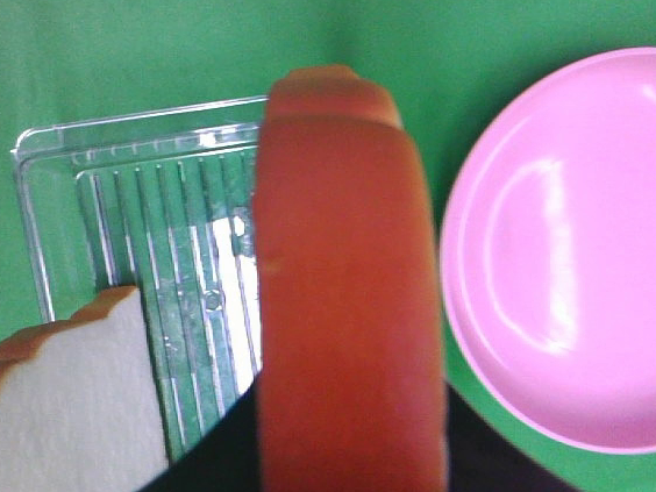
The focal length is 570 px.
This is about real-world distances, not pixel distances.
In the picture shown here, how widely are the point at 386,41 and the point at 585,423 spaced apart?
0.233 meters

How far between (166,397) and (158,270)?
0.229ft

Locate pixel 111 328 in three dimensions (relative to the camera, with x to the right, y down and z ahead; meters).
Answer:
(-0.101, 0.038, 0.274)

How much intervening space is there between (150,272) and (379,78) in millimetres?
161

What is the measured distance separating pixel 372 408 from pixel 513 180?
0.873 ft

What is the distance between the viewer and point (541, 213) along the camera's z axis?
308 millimetres

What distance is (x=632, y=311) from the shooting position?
1.054 feet

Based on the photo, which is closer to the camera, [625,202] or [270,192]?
[270,192]

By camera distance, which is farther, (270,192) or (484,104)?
(484,104)

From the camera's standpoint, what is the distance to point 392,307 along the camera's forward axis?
0.060 meters

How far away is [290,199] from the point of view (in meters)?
0.062

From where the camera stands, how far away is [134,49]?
0.980ft

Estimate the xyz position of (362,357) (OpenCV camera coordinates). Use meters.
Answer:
(0.004, 0.011, 0.059)

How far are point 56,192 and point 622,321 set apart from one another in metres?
0.315

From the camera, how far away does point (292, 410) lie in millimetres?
59

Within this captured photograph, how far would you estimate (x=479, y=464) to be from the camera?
0.074 meters

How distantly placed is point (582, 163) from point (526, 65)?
0.061m

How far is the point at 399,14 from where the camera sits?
302 millimetres

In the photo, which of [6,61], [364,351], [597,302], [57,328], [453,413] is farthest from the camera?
[597,302]

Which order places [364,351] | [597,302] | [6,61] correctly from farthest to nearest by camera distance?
[597,302] > [6,61] > [364,351]

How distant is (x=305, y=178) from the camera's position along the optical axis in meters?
0.063

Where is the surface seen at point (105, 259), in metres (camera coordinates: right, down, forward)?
(-0.118, 0.007, 0.310)
